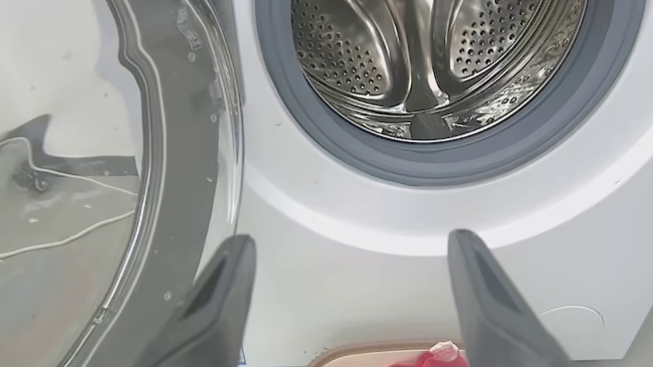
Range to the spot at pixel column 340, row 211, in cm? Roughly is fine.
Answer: Depth: 54 cm.
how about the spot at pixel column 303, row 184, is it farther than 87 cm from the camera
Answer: no
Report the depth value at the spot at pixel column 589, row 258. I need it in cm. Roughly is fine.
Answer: The spot at pixel column 589, row 258 sits about 54 cm away.
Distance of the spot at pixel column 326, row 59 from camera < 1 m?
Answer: yes
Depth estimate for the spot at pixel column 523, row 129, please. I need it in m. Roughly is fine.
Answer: Approximately 0.49 m.
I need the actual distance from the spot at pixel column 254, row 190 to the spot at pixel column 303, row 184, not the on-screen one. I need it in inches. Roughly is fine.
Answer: Roughly 2 in.
